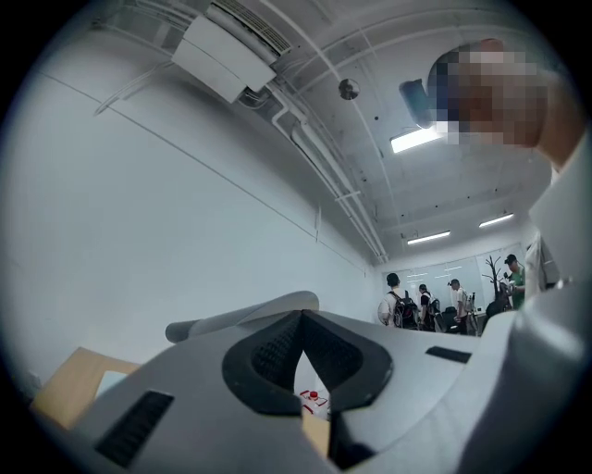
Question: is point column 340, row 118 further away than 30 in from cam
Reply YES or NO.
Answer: YES

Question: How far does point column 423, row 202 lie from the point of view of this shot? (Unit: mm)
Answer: Roughly 2825 mm

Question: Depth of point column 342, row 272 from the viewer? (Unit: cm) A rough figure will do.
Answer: Roughly 233 cm

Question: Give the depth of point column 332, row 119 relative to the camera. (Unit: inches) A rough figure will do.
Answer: Roughly 68 in

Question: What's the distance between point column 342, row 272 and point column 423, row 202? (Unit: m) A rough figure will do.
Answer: Roughly 2.92 m

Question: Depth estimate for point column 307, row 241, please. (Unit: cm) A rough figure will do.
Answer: Roughly 175 cm

